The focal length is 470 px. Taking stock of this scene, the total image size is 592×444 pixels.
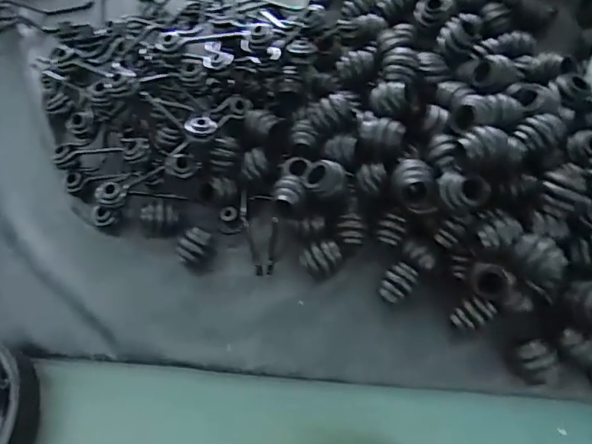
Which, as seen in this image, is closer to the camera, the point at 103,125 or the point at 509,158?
the point at 509,158

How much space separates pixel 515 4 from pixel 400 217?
1.316 ft

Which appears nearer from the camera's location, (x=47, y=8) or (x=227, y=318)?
(x=227, y=318)

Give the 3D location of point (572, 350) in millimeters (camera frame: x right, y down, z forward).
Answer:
(316, 148, 553)

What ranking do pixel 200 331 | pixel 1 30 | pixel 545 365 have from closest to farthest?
pixel 545 365, pixel 200 331, pixel 1 30

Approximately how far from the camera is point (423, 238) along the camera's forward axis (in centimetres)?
60.0

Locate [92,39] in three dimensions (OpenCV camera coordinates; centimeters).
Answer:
(-29.0, -26.0, 66.4)

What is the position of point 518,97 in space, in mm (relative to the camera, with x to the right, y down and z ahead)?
(278, -156, 604)

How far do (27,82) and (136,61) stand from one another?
8.58 inches

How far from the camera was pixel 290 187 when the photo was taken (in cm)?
60.2

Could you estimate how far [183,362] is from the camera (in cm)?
59.6

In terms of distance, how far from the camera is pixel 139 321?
0.619m

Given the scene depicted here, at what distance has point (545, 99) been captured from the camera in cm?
58.3

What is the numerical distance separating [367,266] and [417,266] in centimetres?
6.6

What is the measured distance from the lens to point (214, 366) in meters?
0.603

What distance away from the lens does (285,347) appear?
61.1cm

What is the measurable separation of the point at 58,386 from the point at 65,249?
18.1cm

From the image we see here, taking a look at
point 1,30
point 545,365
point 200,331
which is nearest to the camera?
point 545,365

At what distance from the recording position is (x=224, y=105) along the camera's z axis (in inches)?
25.45

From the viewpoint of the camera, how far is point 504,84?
63.4 cm

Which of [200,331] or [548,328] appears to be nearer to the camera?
[548,328]

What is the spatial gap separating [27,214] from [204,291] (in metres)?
0.284
